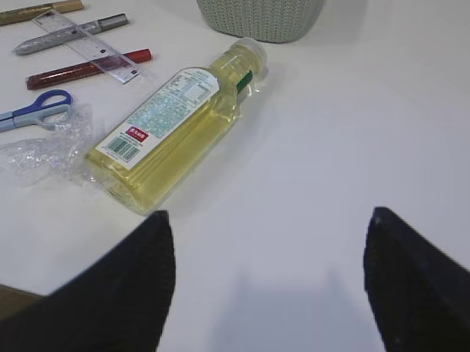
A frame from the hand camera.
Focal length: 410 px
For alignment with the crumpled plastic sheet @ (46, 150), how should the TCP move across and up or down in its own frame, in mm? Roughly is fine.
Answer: Left 190 millimeters, down 92 millimeters.
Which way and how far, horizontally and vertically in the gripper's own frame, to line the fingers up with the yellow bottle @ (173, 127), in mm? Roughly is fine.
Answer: Left 76 millimeters, down 66 millimeters.
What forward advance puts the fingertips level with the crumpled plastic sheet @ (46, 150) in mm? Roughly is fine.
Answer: 233 millimeters.
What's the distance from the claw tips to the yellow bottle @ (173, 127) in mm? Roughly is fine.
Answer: 243 millimeters.
